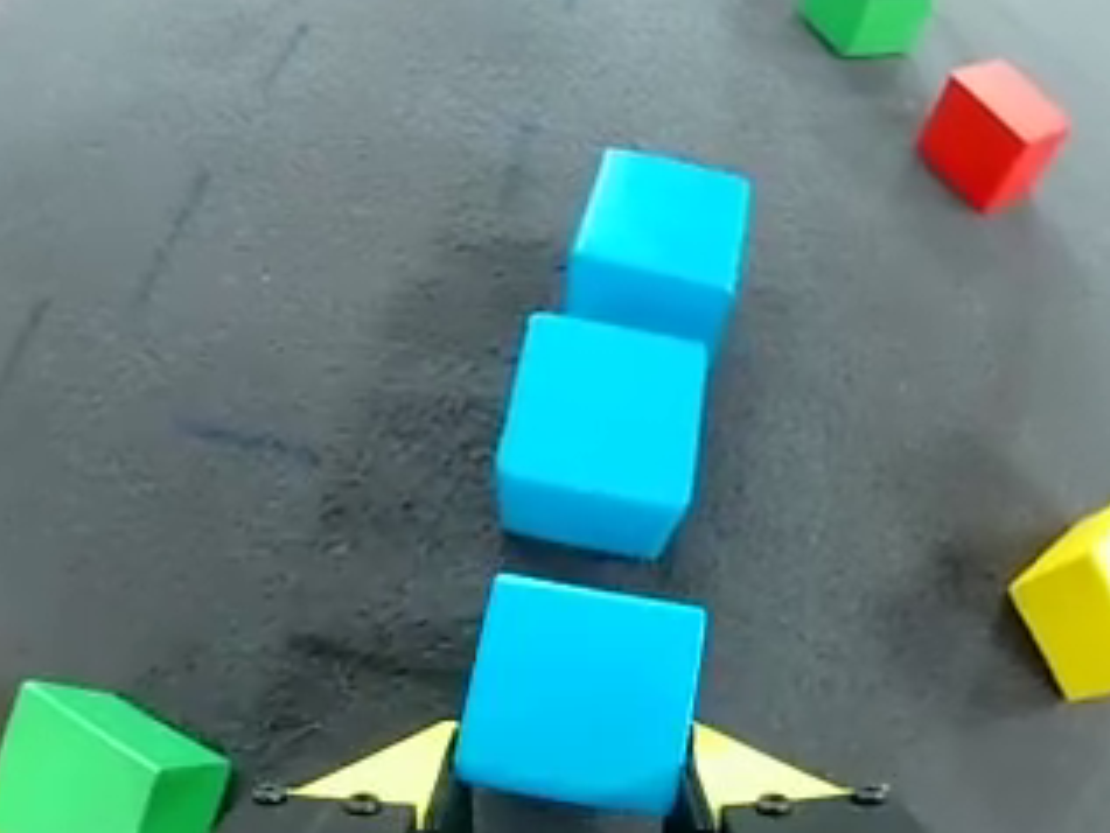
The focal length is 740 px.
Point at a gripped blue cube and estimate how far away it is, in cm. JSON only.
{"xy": [583, 680], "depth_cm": 9.3}
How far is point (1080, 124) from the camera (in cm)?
20.9
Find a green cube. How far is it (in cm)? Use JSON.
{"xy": [870, 1], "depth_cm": 18.3}
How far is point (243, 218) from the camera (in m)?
0.167
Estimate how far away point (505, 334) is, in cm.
15.6
